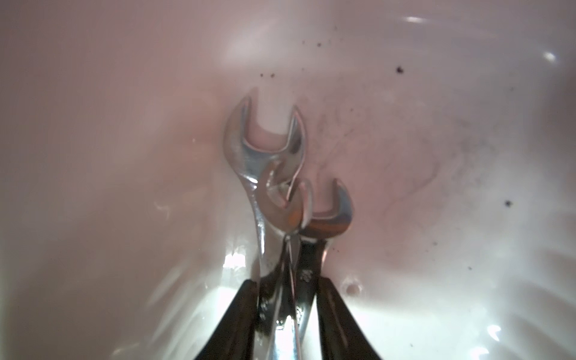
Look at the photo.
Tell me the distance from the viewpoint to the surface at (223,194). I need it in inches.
3.6 inches
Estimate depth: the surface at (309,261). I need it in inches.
3.4 inches
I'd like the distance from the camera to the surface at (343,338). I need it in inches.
2.5 inches
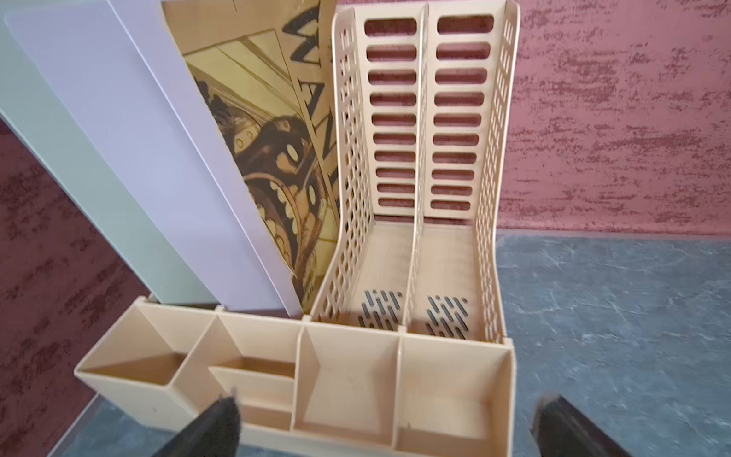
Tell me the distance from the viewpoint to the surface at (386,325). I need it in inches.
14.0 inches
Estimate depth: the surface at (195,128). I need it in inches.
7.7 inches
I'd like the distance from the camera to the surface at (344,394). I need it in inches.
10.7 inches
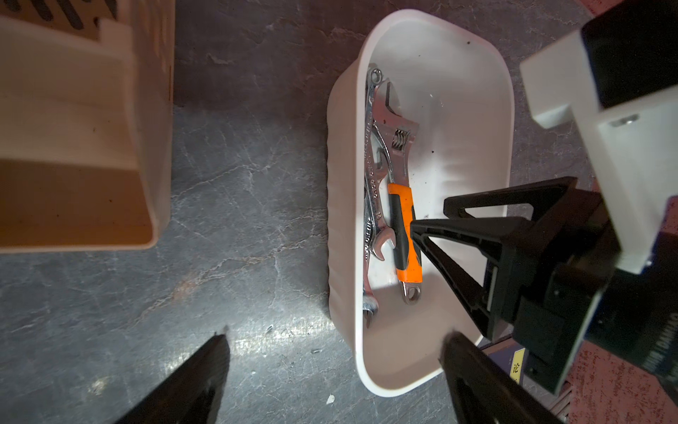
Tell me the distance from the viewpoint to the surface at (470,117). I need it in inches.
8.8 inches
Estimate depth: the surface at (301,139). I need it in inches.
7.4 inches
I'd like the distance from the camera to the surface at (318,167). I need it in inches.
7.7 inches
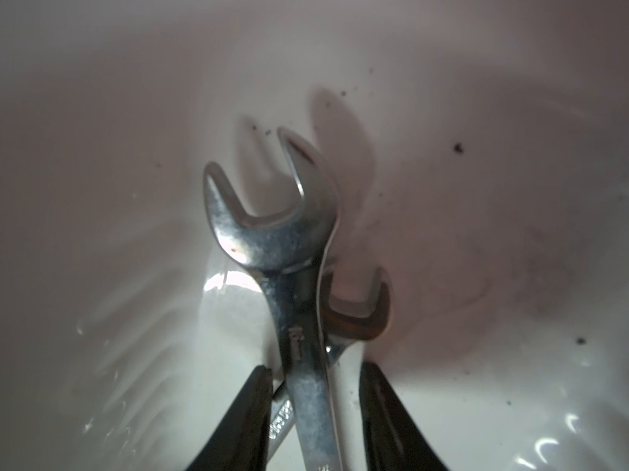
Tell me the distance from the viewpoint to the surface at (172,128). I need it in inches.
2.7 inches
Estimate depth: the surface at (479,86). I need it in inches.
2.4 inches
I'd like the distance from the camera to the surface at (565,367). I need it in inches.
3.5 inches
